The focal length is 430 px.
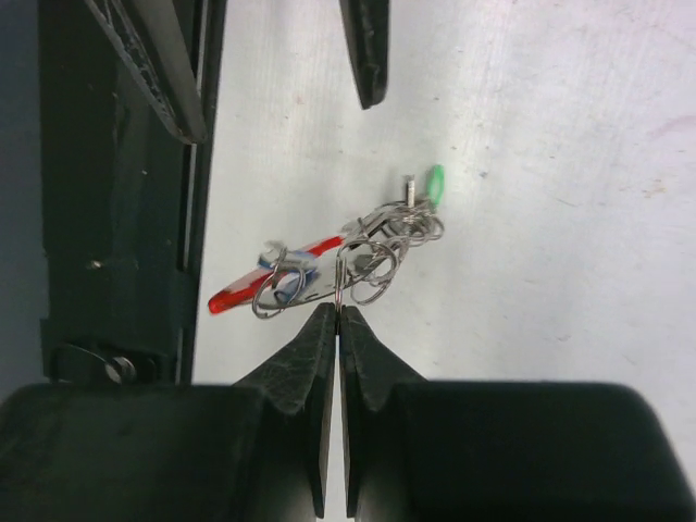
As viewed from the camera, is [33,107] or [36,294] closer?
[33,107]

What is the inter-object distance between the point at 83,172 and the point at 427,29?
31.6cm

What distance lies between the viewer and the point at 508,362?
0.370m

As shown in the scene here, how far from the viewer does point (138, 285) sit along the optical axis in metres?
0.399

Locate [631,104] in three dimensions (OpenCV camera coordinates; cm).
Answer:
(21.0, -11.4, 31.1)

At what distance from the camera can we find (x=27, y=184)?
1.275 feet

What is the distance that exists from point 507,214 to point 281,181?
0.186 meters

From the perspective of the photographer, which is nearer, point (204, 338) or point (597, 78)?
point (597, 78)

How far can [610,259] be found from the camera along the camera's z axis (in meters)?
0.339

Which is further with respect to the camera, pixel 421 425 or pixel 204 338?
pixel 204 338

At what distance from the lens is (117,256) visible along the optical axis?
0.394 meters

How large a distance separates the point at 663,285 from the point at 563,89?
0.175m

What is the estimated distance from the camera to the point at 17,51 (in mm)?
360

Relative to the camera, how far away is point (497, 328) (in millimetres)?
365

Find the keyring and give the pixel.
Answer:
(285, 285)

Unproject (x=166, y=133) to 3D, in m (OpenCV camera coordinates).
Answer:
(-0.152, -0.108, 0.363)

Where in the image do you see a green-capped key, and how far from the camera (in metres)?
(435,183), 0.342 metres

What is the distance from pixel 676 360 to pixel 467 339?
17.1cm

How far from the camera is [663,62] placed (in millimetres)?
302
